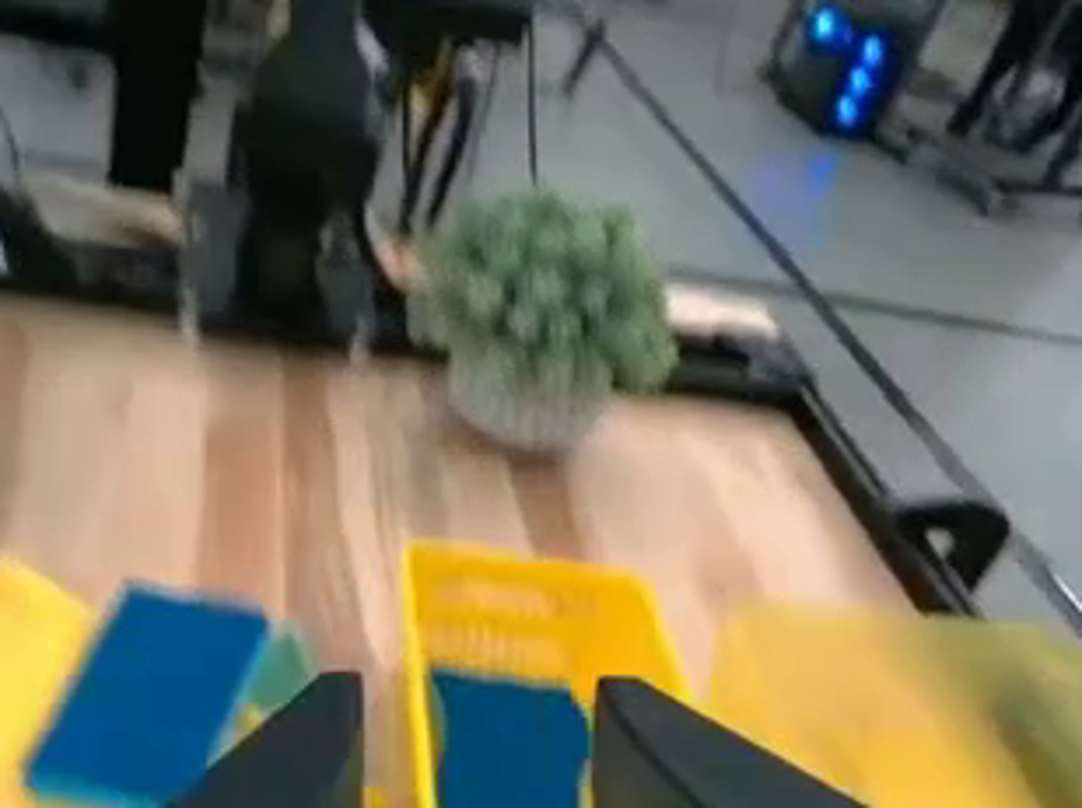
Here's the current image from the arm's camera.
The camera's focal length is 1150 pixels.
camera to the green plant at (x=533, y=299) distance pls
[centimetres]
approximately 59.8 cm
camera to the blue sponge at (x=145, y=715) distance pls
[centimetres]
approximately 43.2 cm
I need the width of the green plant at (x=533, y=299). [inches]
approximately 5.3 in
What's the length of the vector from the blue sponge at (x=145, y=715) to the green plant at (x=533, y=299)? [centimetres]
approximately 30.4 cm
